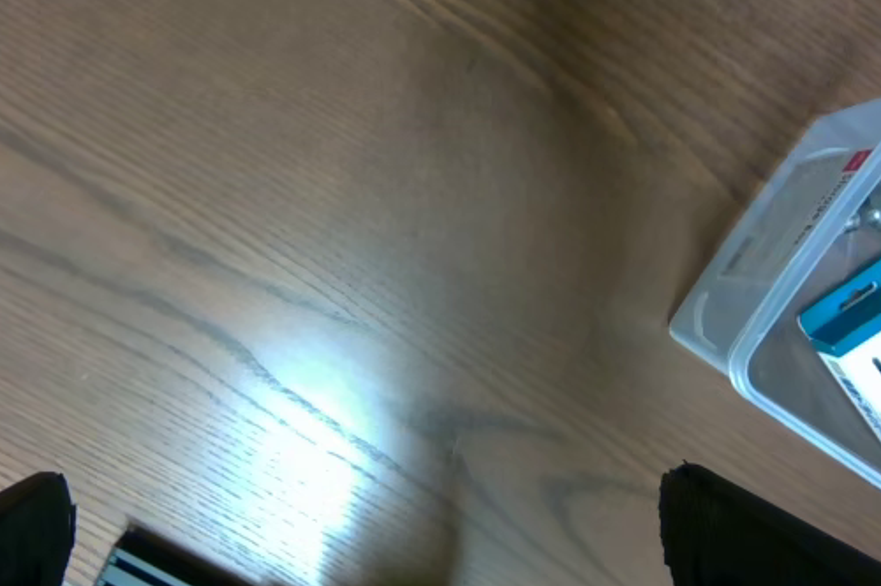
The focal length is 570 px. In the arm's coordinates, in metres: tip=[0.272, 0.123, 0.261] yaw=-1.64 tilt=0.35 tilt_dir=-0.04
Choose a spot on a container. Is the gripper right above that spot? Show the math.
Container: at (869, 148)
Going straight down, the gripper lands at: (385, 299)
Error right in the picture ≈ 0.228 m
Error up in the picture ≈ 0.085 m
Picture right, in the arm's axes = (cos(yaw), sin(yaw)) = (cos(-1.64), sin(-1.64)) = (-0.069, -0.998)
Picture up, in the arm's axes = (-sin(yaw), cos(yaw)) = (0.998, -0.069)
Move = error right · picture right + error up · picture up = 0.228 · (-0.069, -0.998) + 0.085 · (0.998, -0.069) = (0.069, -0.233) m
Goal = tip + move = (0.272, 0.123) + (0.069, -0.233) = (0.341, -0.110) m
Distance to move = √(0.069² + (-0.233)²) = 0.243 m
Lined up (within 0.02 m)? 0.243 ≥ 0.02, so no
